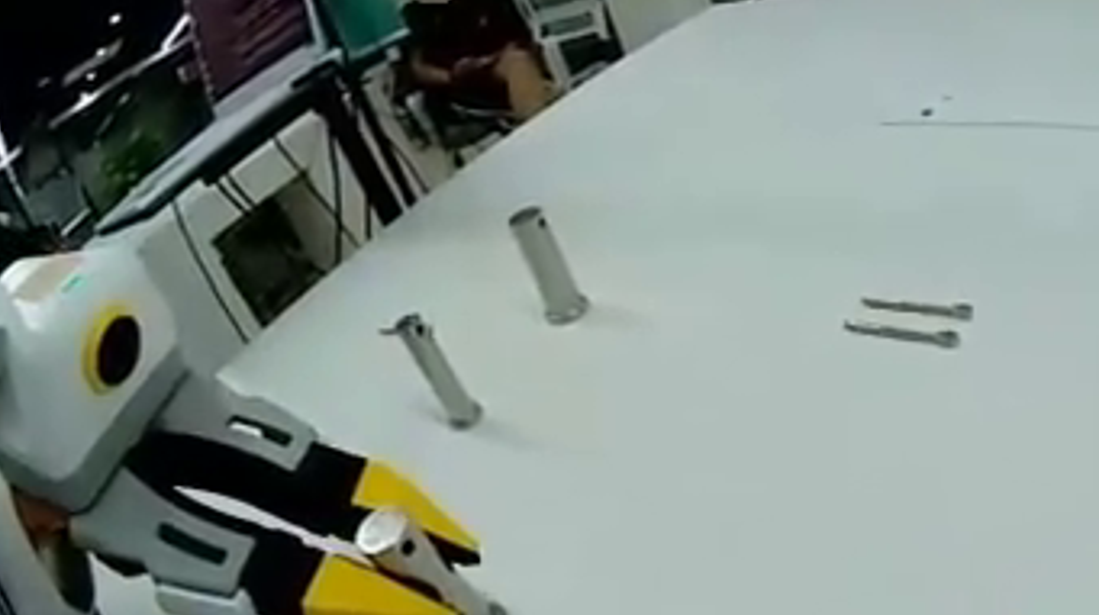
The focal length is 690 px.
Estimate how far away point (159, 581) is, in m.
0.167
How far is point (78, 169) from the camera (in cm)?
397.6
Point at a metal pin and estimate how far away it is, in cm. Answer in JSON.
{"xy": [562, 291], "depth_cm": 37.8}
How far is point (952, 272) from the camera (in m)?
0.300
